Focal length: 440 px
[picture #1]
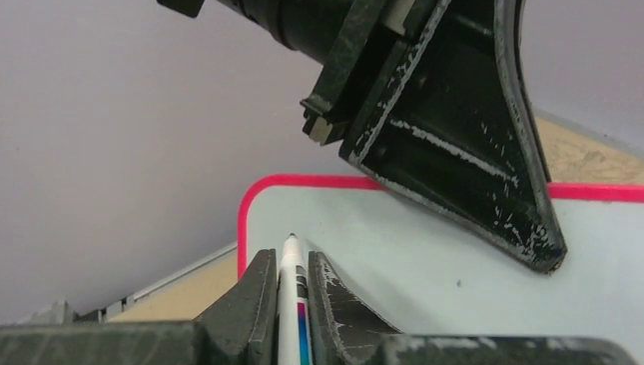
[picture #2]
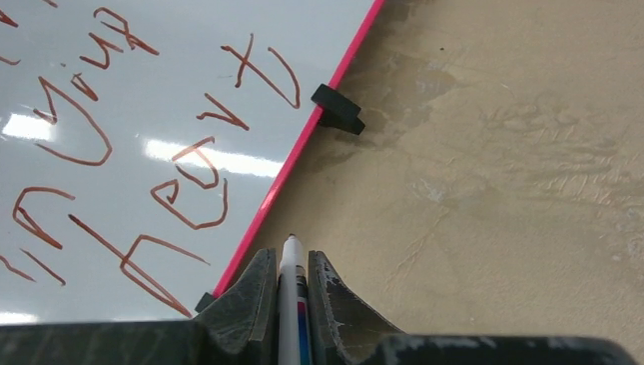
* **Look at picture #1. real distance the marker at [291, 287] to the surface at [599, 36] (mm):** 572
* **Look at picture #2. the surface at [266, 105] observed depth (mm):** 294
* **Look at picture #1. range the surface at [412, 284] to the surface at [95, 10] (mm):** 438
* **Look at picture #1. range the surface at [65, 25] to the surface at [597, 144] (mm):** 632
